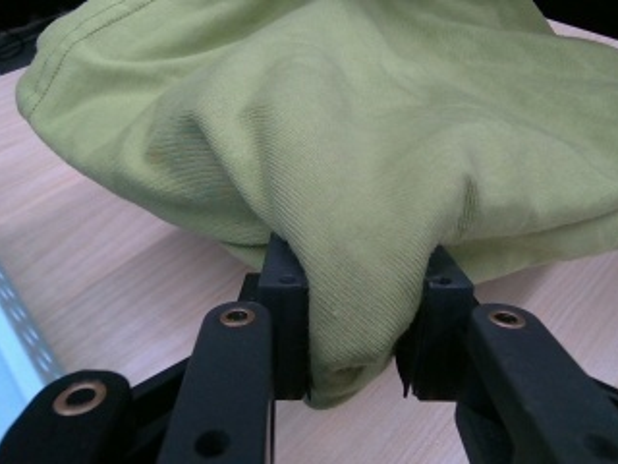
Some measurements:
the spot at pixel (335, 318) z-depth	8 centimeters
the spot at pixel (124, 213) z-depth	26 centimeters
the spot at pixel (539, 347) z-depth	6 centimeters
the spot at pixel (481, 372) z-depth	7 centimeters
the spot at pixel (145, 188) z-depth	12 centimeters
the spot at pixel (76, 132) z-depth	16 centimeters
